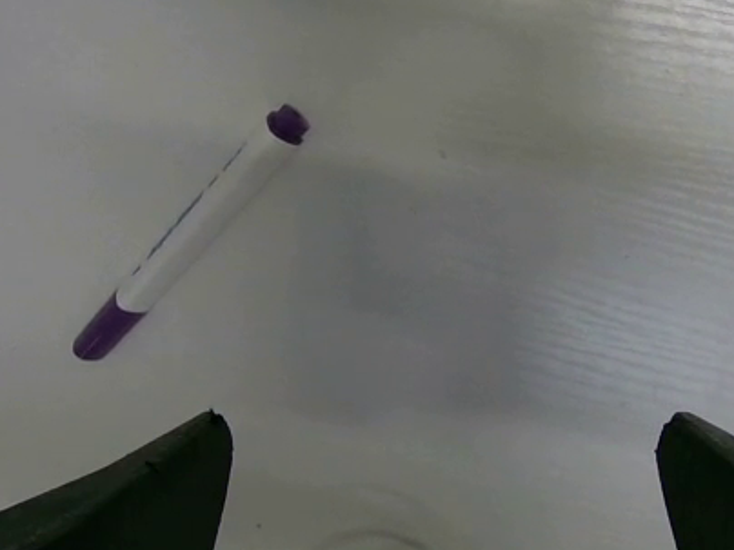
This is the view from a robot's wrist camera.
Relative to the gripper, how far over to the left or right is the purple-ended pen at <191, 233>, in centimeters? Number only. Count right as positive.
-8.4
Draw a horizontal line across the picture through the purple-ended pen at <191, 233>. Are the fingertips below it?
yes
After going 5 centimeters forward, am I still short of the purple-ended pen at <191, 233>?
yes
